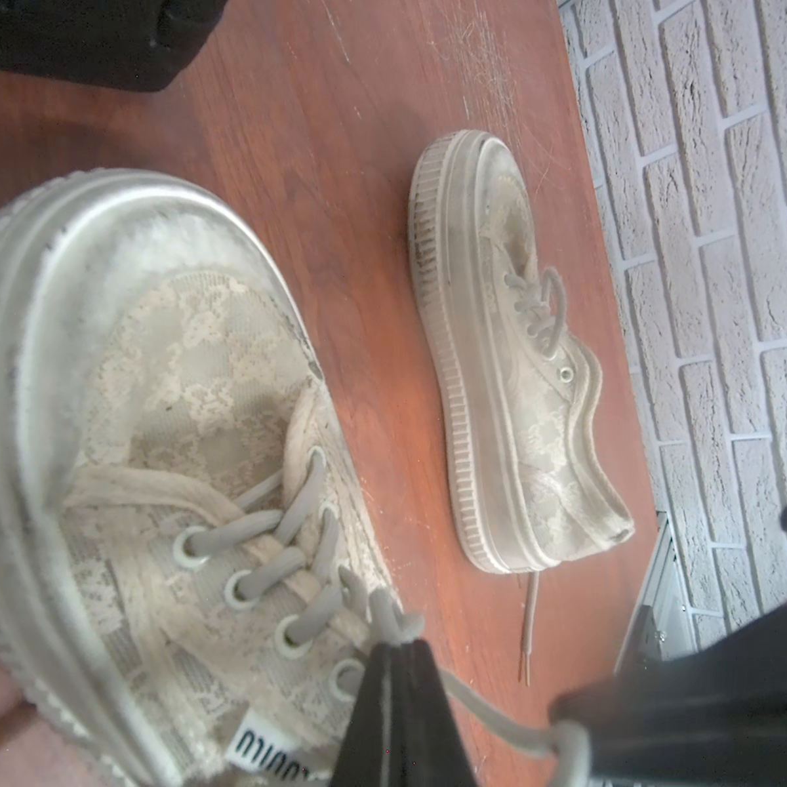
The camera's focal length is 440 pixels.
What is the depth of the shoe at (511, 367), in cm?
23.1
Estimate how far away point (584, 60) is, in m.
0.608
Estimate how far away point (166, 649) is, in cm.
9.5
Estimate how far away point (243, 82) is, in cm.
18.7
